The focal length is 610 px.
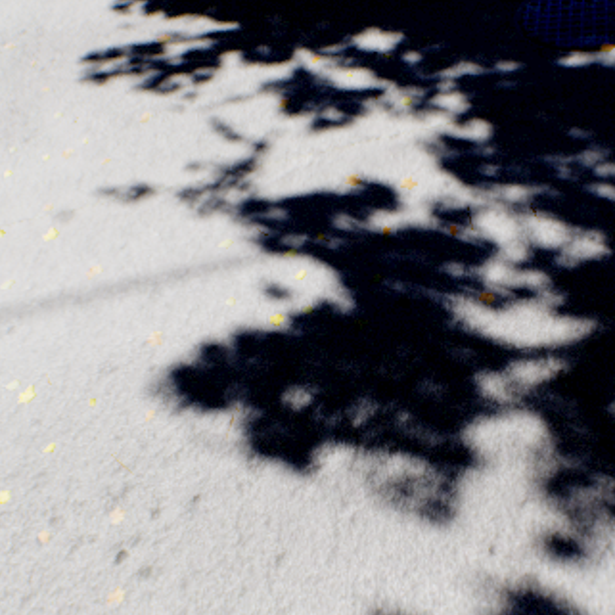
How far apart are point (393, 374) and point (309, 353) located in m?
0.52

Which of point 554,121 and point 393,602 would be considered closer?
point 393,602

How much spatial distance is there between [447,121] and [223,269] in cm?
193

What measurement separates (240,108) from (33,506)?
3403 millimetres

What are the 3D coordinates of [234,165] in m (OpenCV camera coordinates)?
(-0.50, -1.02, 4.79)

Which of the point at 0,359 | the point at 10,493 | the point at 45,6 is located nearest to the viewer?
the point at 10,493

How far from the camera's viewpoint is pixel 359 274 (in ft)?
12.3

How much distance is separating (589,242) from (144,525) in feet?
9.37

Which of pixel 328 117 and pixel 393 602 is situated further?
pixel 328 117

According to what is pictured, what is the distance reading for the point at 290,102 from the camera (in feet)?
16.9

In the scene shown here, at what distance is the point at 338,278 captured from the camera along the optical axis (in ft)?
12.4

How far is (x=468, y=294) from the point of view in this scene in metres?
3.43

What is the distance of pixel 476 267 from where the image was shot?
11.6 ft

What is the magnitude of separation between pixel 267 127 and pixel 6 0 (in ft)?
15.2

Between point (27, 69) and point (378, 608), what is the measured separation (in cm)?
623

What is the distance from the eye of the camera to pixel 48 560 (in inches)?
121

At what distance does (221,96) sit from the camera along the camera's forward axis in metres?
5.47

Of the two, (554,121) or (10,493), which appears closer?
(10,493)

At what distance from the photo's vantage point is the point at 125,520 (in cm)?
311

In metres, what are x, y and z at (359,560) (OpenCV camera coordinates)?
(0.24, 1.14, 2.63)

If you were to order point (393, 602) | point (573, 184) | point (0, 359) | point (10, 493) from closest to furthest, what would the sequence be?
1. point (393, 602)
2. point (10, 493)
3. point (573, 184)
4. point (0, 359)

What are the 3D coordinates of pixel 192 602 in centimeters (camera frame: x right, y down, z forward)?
(-51, 134, 273)

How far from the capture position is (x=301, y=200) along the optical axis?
4334 mm
